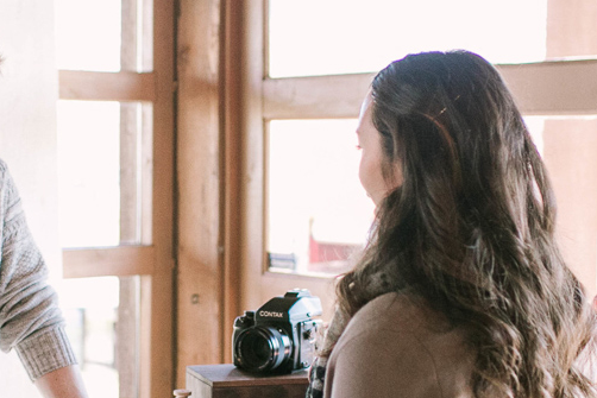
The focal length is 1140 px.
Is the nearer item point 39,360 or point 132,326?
point 39,360

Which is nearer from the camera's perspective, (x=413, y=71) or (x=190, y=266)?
(x=413, y=71)

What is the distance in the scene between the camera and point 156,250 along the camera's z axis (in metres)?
3.77

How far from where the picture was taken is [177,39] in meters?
3.76

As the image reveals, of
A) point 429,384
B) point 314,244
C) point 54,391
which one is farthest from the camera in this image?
point 314,244

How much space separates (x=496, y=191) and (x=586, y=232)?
1.60 meters

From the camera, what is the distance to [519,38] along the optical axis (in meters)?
3.00

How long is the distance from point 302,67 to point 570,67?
0.96 m

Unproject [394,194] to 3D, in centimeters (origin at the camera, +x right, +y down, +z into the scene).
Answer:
(11, -1, 136)

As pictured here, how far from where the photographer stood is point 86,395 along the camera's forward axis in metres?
2.21

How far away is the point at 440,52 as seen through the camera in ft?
4.67

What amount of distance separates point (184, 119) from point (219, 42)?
0.93ft

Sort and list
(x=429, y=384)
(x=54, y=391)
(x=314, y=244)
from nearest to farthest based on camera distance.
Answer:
1. (x=429, y=384)
2. (x=54, y=391)
3. (x=314, y=244)

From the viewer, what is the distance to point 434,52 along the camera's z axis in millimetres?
1427

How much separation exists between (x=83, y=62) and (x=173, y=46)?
0.31m

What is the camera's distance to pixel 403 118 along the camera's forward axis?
4.47 feet

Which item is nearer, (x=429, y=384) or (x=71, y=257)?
(x=429, y=384)

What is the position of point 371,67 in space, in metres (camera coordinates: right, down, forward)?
(0.21, -0.39, 3.38)

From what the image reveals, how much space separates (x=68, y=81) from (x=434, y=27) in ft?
3.77

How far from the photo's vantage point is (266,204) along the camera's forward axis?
3643mm

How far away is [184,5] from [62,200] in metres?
0.75

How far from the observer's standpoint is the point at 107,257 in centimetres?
367

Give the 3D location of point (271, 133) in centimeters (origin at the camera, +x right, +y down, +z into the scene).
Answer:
(-9, -21, 364)
